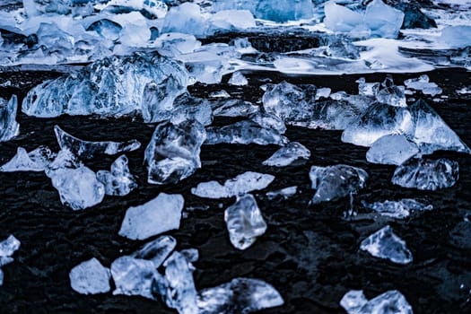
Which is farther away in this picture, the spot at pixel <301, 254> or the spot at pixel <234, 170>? the spot at pixel <234, 170>
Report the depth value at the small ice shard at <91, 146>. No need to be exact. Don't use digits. three hundred sixty centimetres
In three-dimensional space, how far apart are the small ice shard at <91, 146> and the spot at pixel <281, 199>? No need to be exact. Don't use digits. ninety-nine centimetres
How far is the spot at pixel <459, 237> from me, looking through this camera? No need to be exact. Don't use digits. two hundred eighty-nine centimetres
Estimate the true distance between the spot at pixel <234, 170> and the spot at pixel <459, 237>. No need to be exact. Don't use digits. one hundred three centimetres
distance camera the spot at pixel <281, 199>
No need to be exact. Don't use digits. three hundred fourteen centimetres
